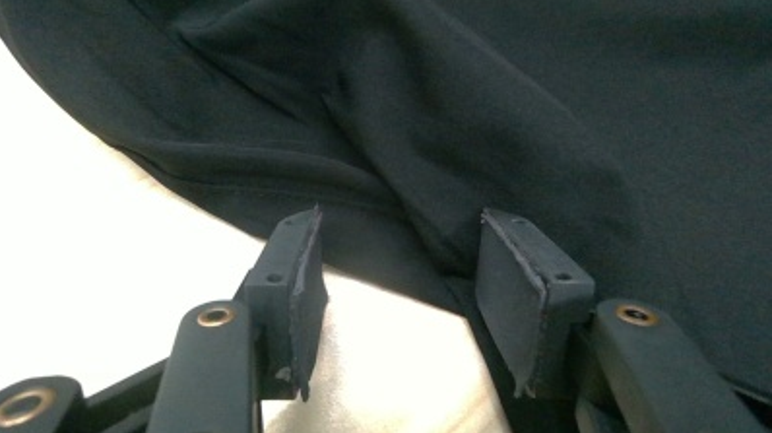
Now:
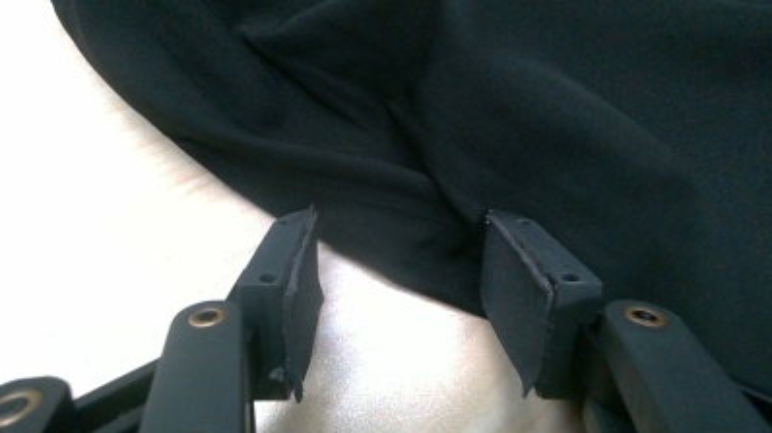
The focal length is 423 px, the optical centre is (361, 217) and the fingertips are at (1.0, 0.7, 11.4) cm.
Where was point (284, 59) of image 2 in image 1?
[219, 56]
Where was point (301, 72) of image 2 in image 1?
[237, 69]
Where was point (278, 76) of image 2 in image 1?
[214, 74]
